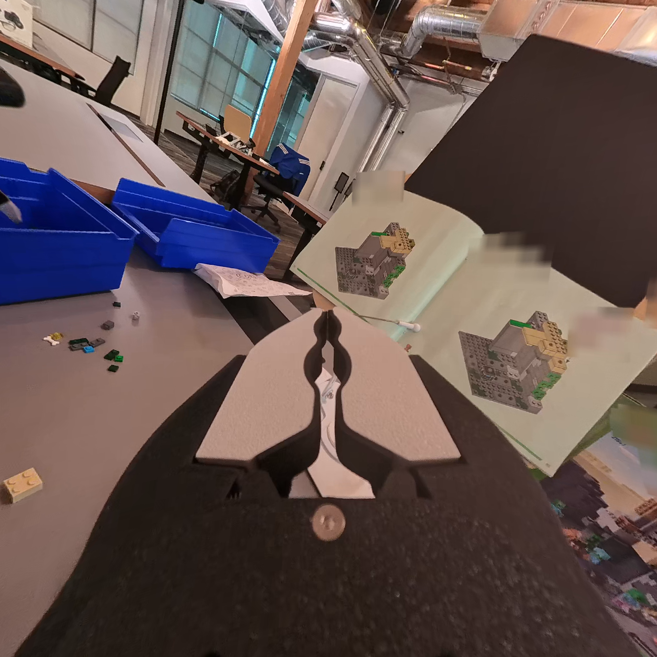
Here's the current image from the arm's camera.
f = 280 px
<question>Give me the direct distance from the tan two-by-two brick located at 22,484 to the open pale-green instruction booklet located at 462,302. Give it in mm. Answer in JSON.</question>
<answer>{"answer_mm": 428}</answer>
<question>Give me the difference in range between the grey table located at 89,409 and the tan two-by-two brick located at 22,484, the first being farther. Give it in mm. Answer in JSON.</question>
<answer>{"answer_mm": 73}</answer>
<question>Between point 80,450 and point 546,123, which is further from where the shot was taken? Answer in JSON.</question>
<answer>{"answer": "point 546,123"}</answer>
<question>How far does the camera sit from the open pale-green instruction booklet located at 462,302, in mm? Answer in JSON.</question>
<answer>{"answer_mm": 315}</answer>
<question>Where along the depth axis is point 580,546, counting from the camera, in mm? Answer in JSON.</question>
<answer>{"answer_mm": 320}</answer>
